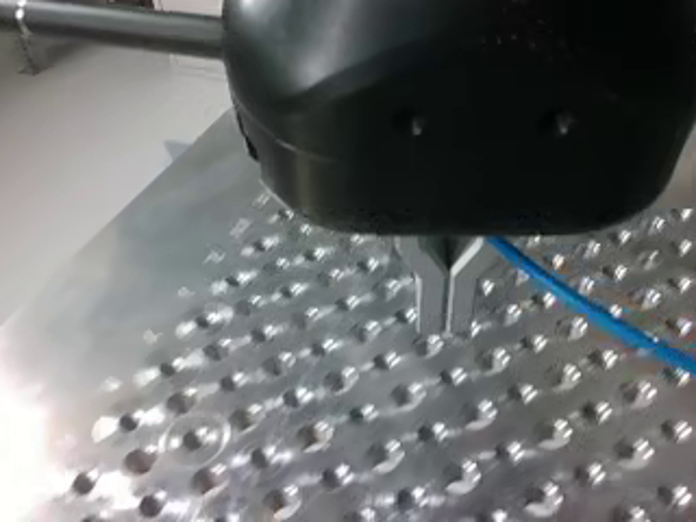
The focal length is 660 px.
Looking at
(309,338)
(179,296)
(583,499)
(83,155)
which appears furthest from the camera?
(83,155)

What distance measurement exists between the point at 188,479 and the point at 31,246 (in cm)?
137.9

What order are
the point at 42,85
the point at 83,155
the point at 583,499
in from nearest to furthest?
1. the point at 583,499
2. the point at 83,155
3. the point at 42,85

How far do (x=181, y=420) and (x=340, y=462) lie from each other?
0.046 meters

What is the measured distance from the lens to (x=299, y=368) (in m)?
0.192

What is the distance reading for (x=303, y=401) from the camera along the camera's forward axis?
0.596 ft

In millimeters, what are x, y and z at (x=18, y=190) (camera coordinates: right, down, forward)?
(-737, -158, 1553)

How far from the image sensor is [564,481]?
160mm

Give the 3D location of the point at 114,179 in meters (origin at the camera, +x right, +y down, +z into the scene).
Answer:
(-0.526, -0.184, 1.547)

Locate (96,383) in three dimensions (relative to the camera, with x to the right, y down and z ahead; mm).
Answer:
(-72, 35, 195)

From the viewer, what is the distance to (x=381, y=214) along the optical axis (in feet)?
0.292

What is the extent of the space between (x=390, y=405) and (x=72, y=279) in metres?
0.125

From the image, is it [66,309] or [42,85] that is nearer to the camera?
[66,309]

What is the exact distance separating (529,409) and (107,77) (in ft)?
6.444

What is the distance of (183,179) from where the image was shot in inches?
11.00

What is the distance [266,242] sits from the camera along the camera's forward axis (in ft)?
0.797

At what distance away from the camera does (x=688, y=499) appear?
0.154 meters

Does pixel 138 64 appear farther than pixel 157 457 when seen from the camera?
Yes

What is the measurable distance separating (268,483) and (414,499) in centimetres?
3.6

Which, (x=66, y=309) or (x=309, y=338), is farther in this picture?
(x=66, y=309)

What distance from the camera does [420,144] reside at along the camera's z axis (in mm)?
80

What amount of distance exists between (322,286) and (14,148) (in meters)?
1.691

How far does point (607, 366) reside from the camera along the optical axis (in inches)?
7.33
